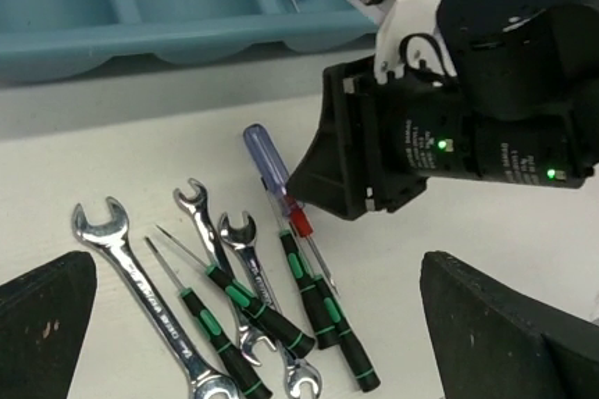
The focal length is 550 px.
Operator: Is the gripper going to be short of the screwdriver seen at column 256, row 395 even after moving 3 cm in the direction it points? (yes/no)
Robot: yes
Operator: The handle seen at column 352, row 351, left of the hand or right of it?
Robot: right
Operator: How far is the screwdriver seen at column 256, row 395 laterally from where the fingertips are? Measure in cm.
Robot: left 0.9 cm
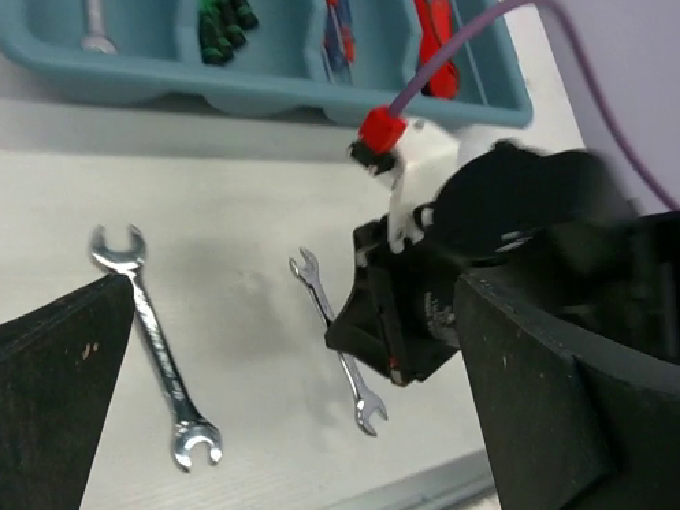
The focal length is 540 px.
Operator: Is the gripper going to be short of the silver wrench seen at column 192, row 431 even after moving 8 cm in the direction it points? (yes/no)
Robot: no
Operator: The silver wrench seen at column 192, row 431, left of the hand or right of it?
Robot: left
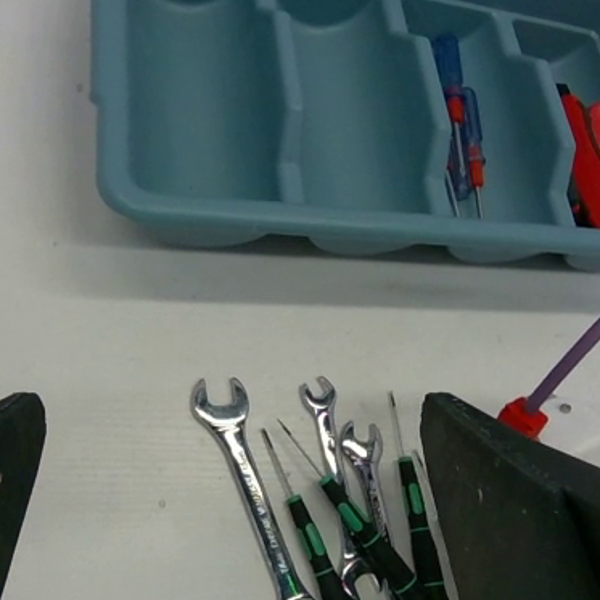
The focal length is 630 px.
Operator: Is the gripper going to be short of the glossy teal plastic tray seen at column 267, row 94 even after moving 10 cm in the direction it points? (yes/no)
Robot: yes
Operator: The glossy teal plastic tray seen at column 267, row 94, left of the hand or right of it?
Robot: right
